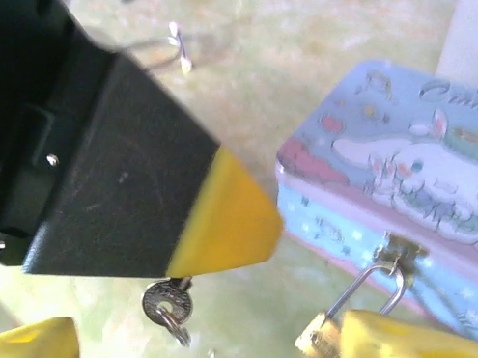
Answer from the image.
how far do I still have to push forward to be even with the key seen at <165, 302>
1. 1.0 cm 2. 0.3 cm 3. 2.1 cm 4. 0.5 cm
3
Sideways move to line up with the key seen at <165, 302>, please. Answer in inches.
left: 0.5 in
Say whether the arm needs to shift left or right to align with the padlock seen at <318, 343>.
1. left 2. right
2
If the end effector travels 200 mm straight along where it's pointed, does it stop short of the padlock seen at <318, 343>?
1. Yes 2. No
2
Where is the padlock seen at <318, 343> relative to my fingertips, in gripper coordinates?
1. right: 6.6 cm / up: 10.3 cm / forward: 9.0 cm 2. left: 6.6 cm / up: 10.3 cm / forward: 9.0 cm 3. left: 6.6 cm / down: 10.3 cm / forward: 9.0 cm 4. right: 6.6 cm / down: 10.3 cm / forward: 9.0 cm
4
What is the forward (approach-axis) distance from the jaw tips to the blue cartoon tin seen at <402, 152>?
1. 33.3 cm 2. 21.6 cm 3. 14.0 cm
3
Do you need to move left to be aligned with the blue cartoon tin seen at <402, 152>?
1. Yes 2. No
2
